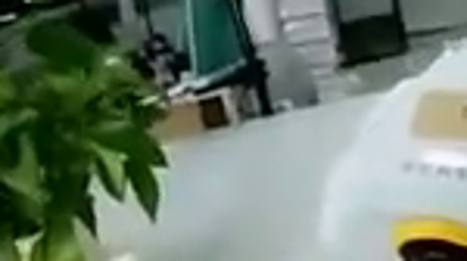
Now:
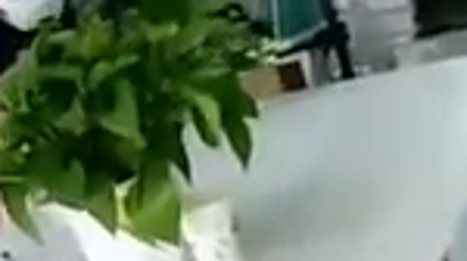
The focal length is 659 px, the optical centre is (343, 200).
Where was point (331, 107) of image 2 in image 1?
[246, 148]
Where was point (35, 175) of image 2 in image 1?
out of view
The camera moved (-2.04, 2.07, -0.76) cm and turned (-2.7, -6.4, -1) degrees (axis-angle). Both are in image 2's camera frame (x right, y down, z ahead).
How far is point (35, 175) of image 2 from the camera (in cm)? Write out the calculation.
Match in image 1: out of view, so can't triangulate
Depth by eye ≈ 60.2 cm
